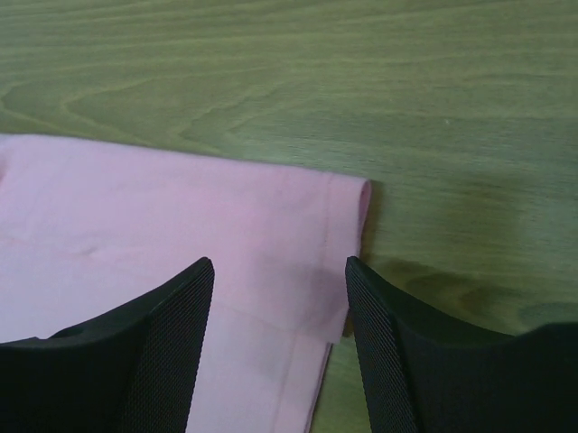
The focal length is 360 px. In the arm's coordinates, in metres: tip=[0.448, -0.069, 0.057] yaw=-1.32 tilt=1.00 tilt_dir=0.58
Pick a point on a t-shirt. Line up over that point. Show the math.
T-shirt: at (135, 203)
Going straight down, the gripper lands at: (312, 259)
Offset right in the picture ~ -0.132 m
Offset up in the picture ~ 0.036 m
Picture right, in the arm's axes = (cos(yaw), sin(yaw)) = (cos(-1.32), sin(-1.32)) = (0.248, -0.969)
Picture up, in the arm's axes = (-sin(yaw), cos(yaw)) = (0.969, 0.248)
Move = offset right * picture right + offset up * picture up = -0.132 * (0.248, -0.969) + 0.036 * (0.969, 0.248) = (0.002, 0.137) m
Target = tip + move = (0.448, -0.069) + (0.002, 0.137) = (0.450, 0.068) m
Distance to move = sqrt(0.002**2 + 0.137**2) = 0.137 m
Lined up already (within 0.02 m)? 0.137 >= 0.02, so no
